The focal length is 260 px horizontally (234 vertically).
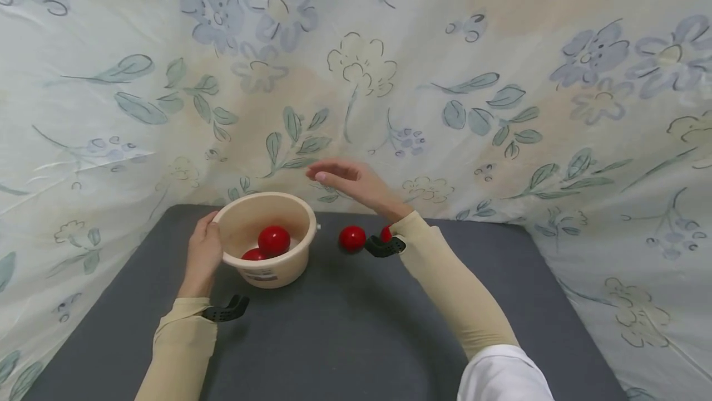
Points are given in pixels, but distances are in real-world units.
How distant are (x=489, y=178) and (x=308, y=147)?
43.5 centimetres

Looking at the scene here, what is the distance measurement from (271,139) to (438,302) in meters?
0.460

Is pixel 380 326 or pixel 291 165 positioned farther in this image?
pixel 291 165

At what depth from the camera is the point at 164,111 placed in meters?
0.442

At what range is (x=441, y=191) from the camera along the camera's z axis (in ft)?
2.184

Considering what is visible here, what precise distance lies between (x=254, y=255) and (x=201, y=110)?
33.7 centimetres

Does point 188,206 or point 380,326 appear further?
point 188,206

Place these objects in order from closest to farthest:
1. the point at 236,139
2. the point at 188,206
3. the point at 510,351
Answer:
the point at 510,351
the point at 236,139
the point at 188,206

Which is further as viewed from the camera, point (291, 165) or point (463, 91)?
point (291, 165)

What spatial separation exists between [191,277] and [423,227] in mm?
357

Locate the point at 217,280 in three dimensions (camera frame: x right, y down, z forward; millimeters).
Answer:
(-299, 195, 572)

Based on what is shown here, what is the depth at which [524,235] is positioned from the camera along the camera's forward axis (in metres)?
0.740

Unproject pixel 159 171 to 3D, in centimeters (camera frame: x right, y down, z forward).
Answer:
(-39.9, -6.6, 53.5)

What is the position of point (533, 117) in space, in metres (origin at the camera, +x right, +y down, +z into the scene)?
(0.350, -0.181, 0.510)

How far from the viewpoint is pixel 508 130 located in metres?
0.526

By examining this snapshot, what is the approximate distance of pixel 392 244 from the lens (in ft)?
1.296

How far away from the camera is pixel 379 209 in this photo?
1.258ft

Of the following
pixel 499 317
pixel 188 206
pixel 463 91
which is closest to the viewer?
pixel 499 317

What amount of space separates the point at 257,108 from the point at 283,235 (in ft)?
0.958

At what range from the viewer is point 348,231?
63.4cm

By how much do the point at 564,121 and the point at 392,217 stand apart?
1.389ft

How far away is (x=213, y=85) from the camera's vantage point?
0.456 meters

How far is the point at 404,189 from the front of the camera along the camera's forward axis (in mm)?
661
